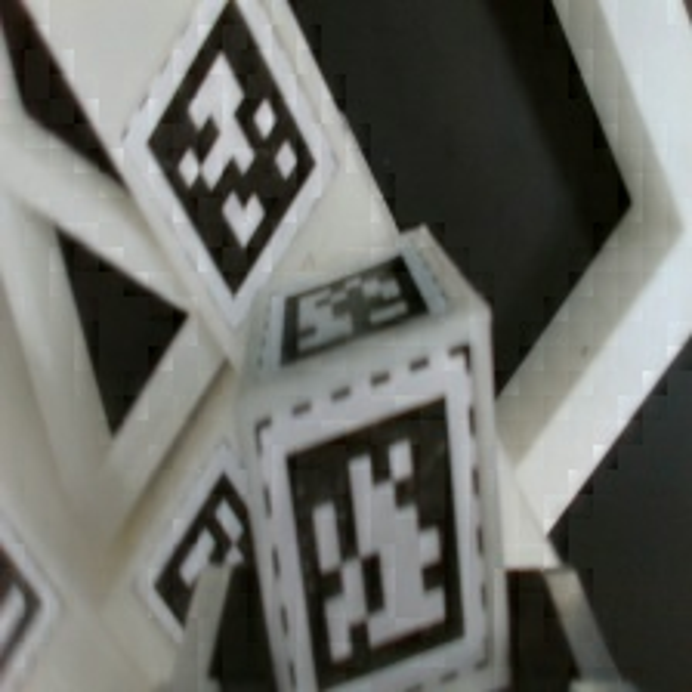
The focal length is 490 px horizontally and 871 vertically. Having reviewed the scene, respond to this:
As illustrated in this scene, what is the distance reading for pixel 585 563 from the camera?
0.707ft

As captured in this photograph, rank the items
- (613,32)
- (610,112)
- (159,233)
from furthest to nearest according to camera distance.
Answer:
(610,112)
(613,32)
(159,233)

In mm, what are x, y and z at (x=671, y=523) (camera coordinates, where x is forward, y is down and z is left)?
(215, 45, -141)

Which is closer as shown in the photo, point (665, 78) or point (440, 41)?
point (665, 78)

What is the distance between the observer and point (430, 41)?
6.84 inches

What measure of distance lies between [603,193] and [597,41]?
4.1cm

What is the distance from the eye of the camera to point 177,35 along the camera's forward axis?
0.086 meters

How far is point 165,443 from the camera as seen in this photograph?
0.353ft

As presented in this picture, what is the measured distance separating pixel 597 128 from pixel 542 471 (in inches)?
2.97

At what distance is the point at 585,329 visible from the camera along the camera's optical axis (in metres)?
0.177

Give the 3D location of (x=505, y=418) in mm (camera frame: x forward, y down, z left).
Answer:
(188, 17, -59)

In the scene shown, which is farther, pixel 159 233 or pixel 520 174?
pixel 520 174

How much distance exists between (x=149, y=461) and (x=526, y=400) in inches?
5.27

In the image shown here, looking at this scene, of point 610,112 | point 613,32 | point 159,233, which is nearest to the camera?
point 159,233

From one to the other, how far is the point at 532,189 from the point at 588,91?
1.06 inches

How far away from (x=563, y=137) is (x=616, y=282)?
35 mm

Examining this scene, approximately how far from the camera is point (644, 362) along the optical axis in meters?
0.167

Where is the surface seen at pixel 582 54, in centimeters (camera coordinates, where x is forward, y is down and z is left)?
(17.1, -5.6, -8.1)

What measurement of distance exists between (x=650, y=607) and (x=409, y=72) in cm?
17.4

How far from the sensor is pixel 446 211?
0.184 metres

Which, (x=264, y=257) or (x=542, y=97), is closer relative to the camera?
(x=264, y=257)

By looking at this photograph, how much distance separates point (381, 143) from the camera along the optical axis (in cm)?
17.9

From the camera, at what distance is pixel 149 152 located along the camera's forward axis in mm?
88
